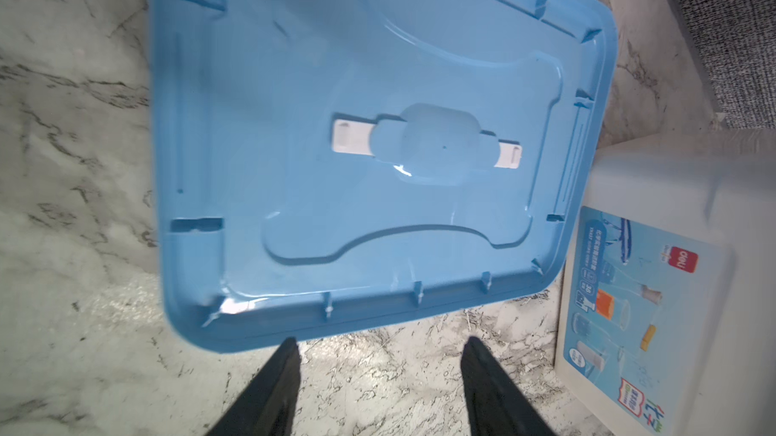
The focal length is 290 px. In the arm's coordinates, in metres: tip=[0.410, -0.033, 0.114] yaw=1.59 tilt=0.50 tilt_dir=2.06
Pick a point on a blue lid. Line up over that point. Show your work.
Blue lid: pixel (382, 72)
Where the gripper would land: (307, 241)
Gap right in the image ≈ 0.050 m
Gap up in the image ≈ 0.096 m
Image right, in the arm's axes = (cos(yaw), sin(yaw)) = (cos(1.59), sin(1.59)) = (-0.019, 1.000)
Image up, in the arm's axes = (-sin(yaw), cos(yaw)) = (-1.000, -0.019)
Move = gap right * image right + gap up * image up = 0.050 * (-0.019, 1.000) + 0.096 * (-1.000, -0.019) = (-0.097, 0.048) m
Goal = tip + move = (0.410, -0.033) + (-0.097, 0.048) = (0.313, 0.015) m
Length of the move = sqrt((-0.097)^2 + 0.048^2) = 0.108 m
Lined up to begin with (within 0.02 m)? 0.108 >= 0.02, so no
